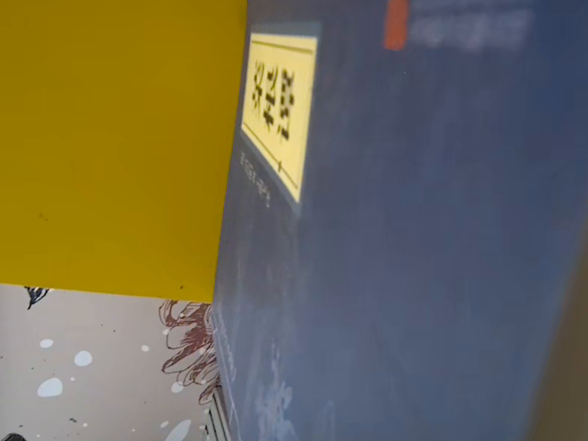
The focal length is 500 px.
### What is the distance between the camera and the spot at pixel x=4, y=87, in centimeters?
I'd say 19.6 cm.

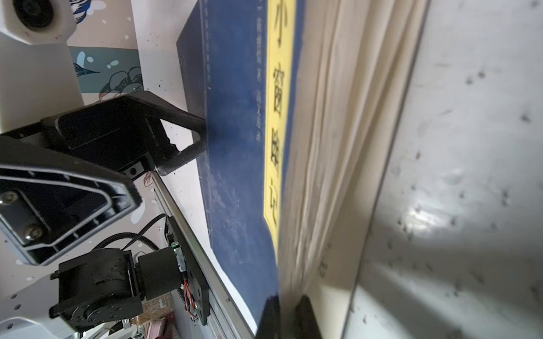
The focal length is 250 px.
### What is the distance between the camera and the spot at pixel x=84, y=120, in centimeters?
I'd say 17.2 cm.

